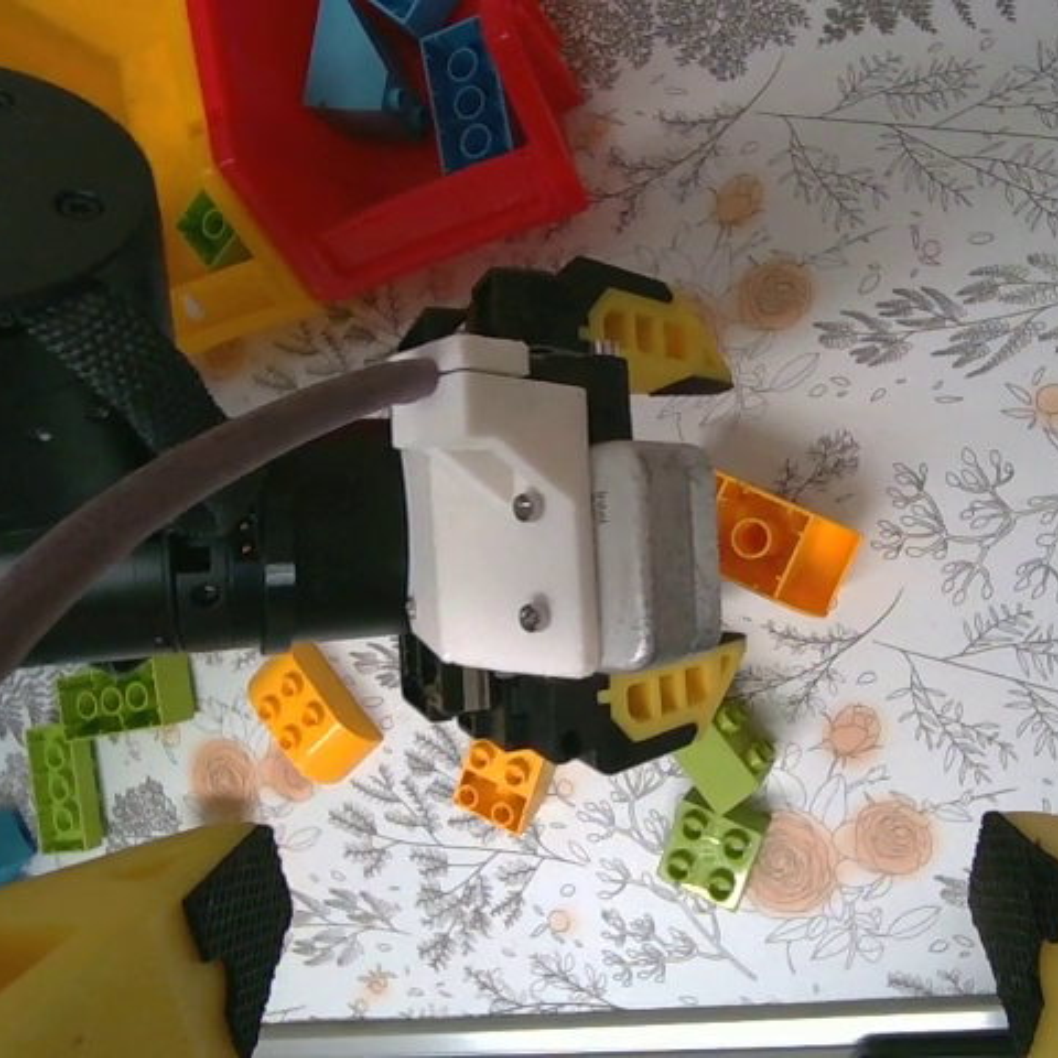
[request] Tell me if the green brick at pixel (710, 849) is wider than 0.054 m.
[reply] no
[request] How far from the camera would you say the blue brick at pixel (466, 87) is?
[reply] around 336 mm
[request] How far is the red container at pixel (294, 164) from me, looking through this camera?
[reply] around 339 mm
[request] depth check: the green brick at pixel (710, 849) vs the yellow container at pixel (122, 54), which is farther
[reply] the yellow container
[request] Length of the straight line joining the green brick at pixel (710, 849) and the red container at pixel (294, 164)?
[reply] around 308 mm
